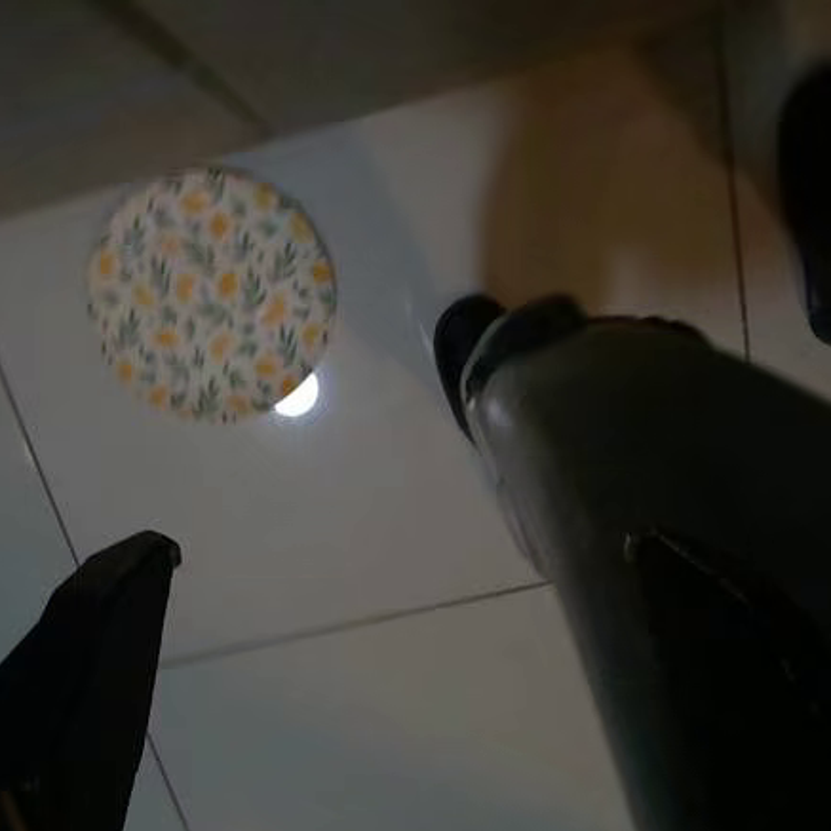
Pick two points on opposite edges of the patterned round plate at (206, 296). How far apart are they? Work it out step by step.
Physical span ≈ 19.2 cm
Opposite edges: (100, 332), (327, 256)
Apparent span = √((327 − 100)² + (332 − 256)²) = 239 px
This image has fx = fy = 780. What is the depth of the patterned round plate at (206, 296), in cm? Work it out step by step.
Distance = focal length × physical span / apparent span = 780 × 19.2 / 239 = 62.7 cm
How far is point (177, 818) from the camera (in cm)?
76.6
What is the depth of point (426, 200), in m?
0.59
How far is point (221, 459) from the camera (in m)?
0.65
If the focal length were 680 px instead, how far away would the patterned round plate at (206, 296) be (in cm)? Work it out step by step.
Distance = focal length × physical span / apparent span = 680 × 19.2 / 239 = 54.6 cm
